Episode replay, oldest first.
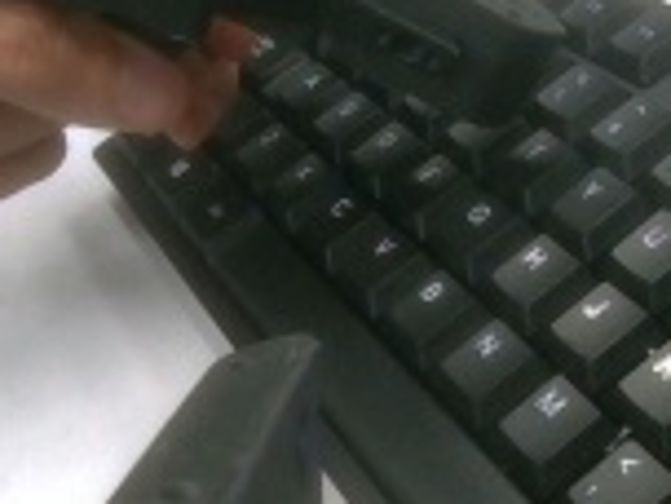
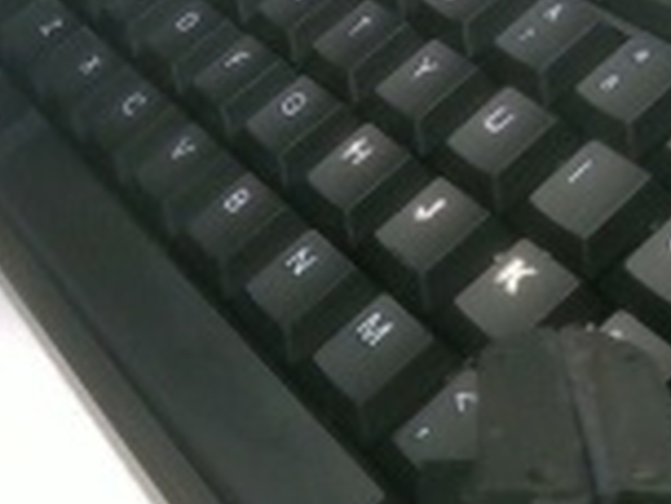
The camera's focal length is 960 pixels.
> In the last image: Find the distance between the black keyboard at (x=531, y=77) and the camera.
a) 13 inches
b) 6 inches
b
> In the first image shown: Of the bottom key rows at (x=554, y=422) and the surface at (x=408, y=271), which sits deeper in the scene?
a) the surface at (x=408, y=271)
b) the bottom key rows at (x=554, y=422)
a
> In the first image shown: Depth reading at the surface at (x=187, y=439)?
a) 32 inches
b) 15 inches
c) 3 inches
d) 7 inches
c
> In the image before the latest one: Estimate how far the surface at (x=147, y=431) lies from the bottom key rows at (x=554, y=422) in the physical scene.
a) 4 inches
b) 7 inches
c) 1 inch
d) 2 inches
a
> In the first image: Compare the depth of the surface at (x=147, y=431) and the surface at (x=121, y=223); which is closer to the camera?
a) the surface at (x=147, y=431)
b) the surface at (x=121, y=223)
a
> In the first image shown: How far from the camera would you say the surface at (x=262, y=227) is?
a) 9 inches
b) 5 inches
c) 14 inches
a
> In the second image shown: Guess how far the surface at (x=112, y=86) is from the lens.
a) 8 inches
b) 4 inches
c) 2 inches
a
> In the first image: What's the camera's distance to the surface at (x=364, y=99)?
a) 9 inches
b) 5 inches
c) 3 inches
a
